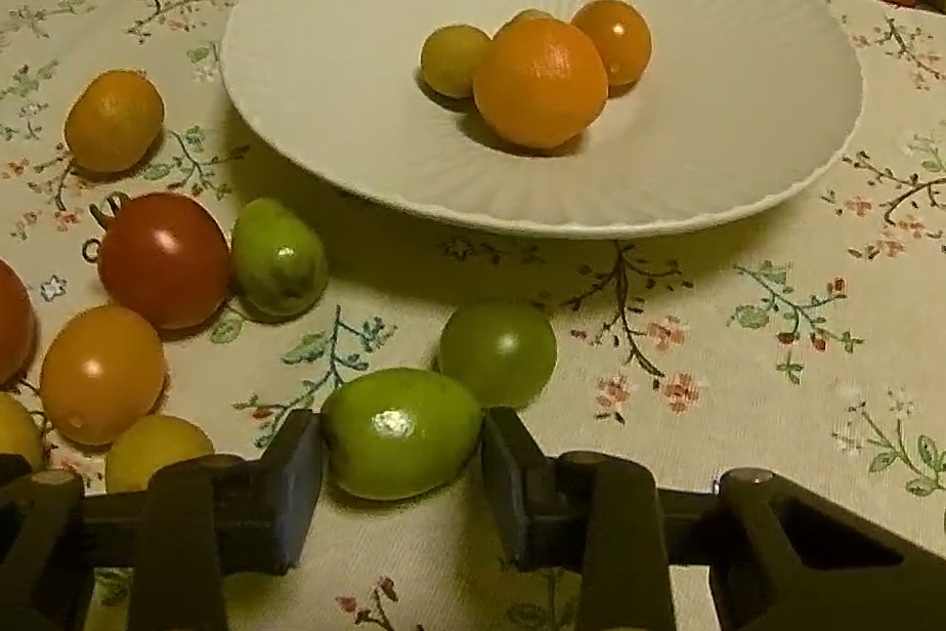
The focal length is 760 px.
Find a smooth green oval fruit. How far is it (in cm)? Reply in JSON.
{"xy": [403, 431], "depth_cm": 14.3}
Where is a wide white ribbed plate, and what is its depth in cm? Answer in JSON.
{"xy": [744, 102], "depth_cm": 22.8}
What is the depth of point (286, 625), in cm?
14.7
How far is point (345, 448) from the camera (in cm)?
14.6
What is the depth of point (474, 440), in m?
0.151
